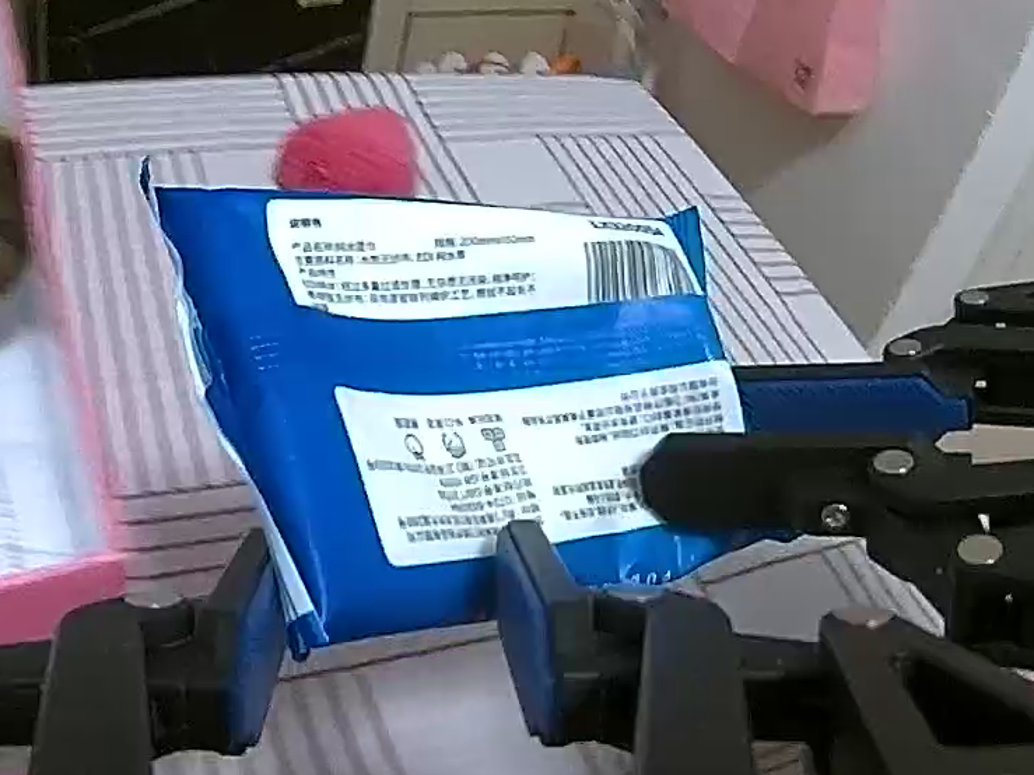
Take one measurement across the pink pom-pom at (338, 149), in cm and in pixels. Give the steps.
Actual size ≈ 6.2 cm
Edge pixels: (278, 146), (417, 153)
Apparent size = √((417 - 278)² + (153 - 146)²) = 139 px
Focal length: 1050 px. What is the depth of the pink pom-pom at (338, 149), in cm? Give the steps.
Depth = focal length × actual size / apparent size = 1050 × 6.2 / 139 = 46.8 cm
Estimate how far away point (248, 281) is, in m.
0.17
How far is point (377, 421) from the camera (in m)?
0.17
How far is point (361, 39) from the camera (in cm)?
109.5
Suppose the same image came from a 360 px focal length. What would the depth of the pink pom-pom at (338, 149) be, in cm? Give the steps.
Depth = focal length × actual size / apparent size = 360 × 6.2 / 139 = 16.1 cm
